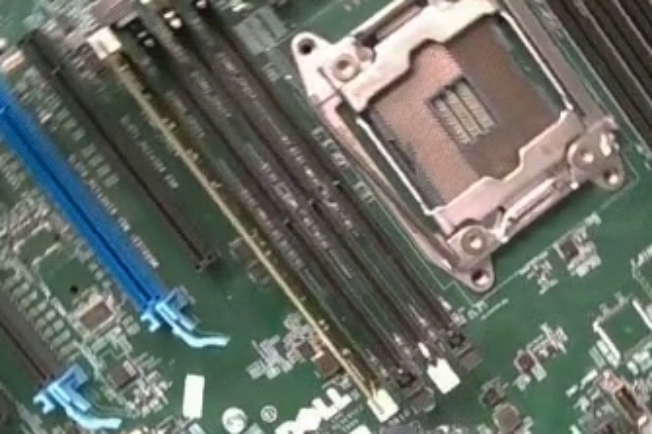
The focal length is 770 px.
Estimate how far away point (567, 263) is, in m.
0.259
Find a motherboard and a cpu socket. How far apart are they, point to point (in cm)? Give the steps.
Motherboard: at (296, 133), depth ≈ 24.4 cm
Cpu socket: at (452, 96), depth ≈ 25.1 cm
Gap in the image plane ≈ 5.2 cm
Depth gap = 25.1 - 24.4 = 0.7 cm
Total distance = √(gap in the image plane² + depth gap²) = √(5.2² + 0.7²) = 5.2 cm
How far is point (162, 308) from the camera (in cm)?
23.3
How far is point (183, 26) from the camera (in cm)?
24.0
